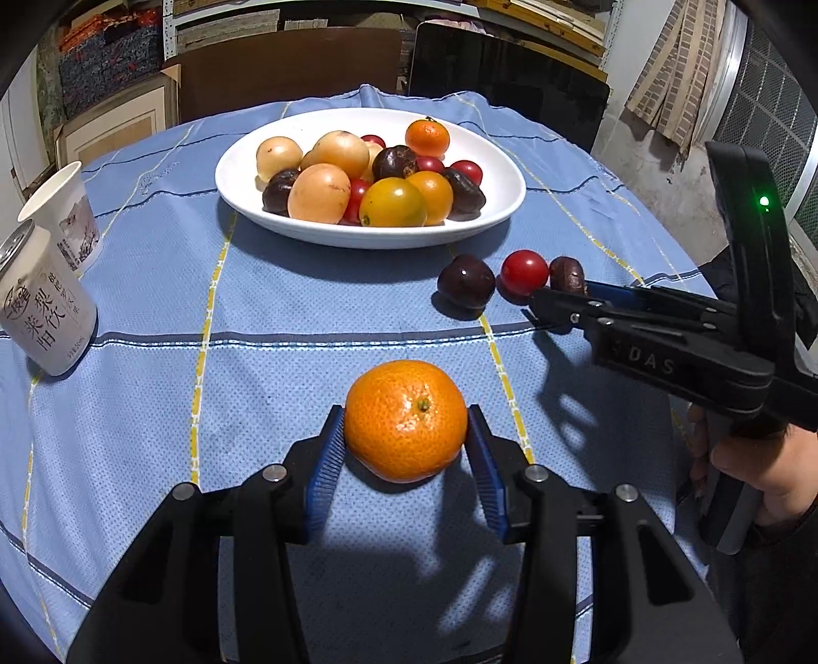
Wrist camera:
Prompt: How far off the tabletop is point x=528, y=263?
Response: 0.023 metres

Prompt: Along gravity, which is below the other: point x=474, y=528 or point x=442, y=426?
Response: point x=474, y=528

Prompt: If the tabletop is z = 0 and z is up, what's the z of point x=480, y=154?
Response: 0.021 metres

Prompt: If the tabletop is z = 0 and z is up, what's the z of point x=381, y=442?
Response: 0.036 metres

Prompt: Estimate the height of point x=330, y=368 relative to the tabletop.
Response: 0.000 metres

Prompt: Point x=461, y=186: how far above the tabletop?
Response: 0.034 metres

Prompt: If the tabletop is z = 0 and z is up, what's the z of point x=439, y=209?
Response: 0.028 metres

